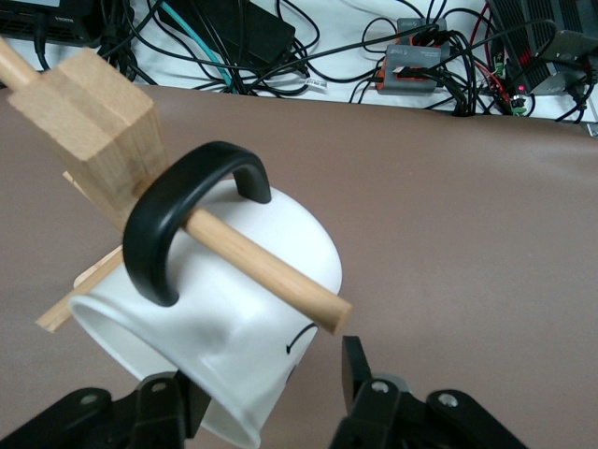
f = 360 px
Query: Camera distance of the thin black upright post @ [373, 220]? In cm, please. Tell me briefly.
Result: I don't see the thin black upright post anywhere in the frame.
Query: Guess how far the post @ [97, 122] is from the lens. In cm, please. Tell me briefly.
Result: Seen from the camera, the post @ [97, 122] lies at a depth of 9.5 cm.
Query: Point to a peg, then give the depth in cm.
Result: [261, 271], 10.6 cm
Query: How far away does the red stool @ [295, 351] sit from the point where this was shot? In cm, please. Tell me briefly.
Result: I can't see the red stool here.
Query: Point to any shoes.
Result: The camera can't see the shoes from here.
